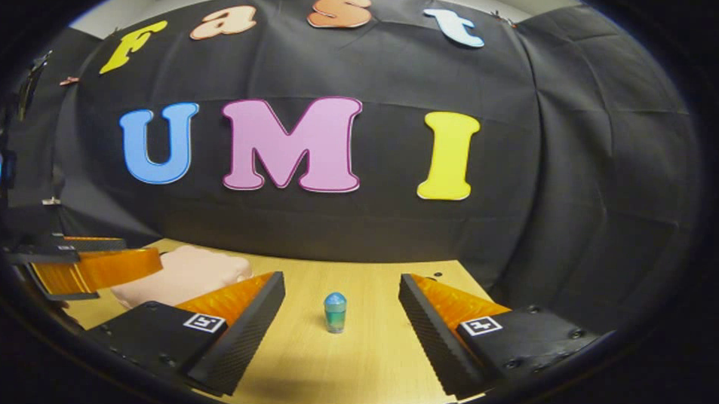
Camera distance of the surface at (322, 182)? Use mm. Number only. 606
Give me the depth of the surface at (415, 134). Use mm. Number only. 585
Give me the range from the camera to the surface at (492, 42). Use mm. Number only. 509
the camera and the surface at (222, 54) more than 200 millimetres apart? Yes.
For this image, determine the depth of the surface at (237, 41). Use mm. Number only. 458
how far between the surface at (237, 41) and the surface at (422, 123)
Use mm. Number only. 585
